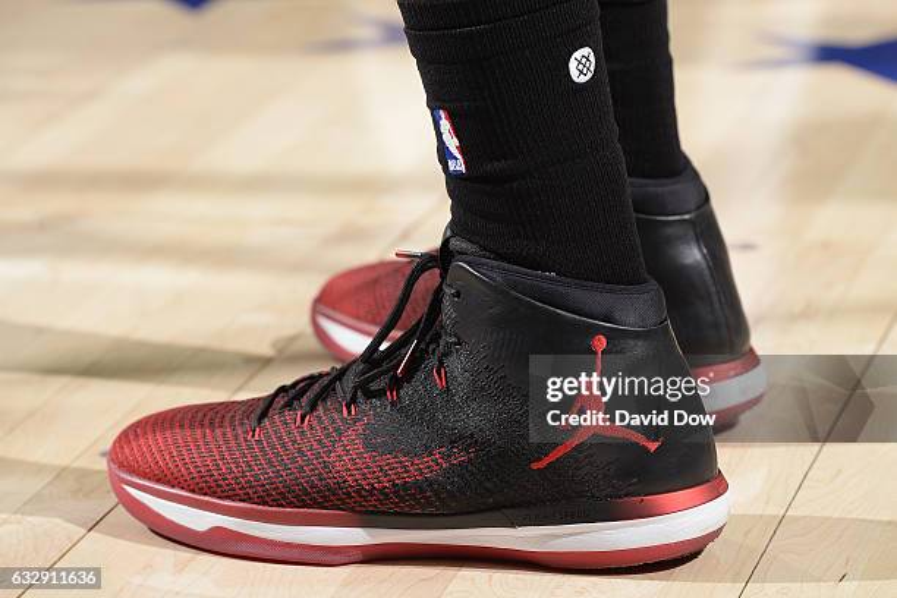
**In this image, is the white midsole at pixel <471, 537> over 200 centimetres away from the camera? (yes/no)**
No.

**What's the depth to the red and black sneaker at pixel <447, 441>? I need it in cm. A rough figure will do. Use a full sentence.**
Relative to the camera, the red and black sneaker at pixel <447, 441> sits at a depth of 125 centimetres.

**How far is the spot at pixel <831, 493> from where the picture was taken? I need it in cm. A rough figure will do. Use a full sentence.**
The spot at pixel <831, 493> has a depth from the camera of 134 centimetres.

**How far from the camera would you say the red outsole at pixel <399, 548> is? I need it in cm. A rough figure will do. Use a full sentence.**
The estimated depth of the red outsole at pixel <399, 548> from the camera is 129 centimetres.

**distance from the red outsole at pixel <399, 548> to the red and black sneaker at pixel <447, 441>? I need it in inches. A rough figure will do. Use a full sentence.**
A string stretched from the red outsole at pixel <399, 548> to the red and black sneaker at pixel <447, 441> would measure 3 inches.

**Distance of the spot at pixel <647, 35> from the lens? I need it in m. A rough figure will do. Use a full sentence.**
From where the picture was taken, the spot at pixel <647, 35> is about 1.38 metres away.

